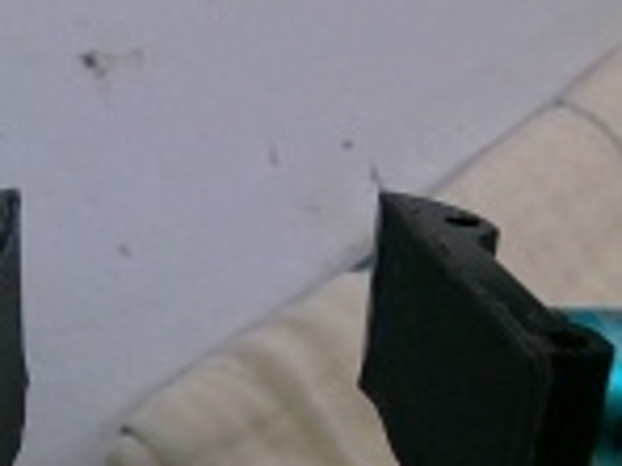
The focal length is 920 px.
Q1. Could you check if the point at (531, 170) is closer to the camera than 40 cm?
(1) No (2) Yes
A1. (2) Yes

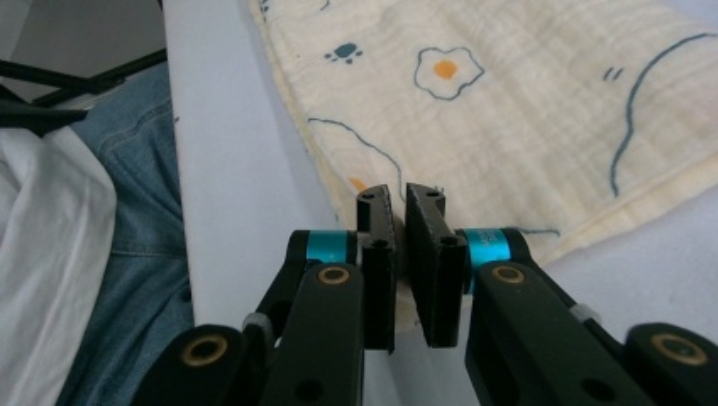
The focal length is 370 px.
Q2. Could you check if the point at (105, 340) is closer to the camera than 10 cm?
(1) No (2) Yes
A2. (1) No

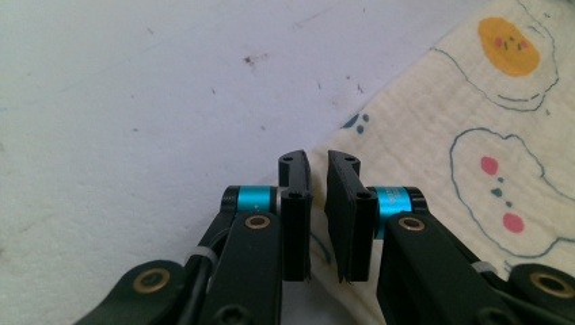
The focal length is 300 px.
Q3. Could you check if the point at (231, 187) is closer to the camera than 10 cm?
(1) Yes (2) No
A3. (1) Yes

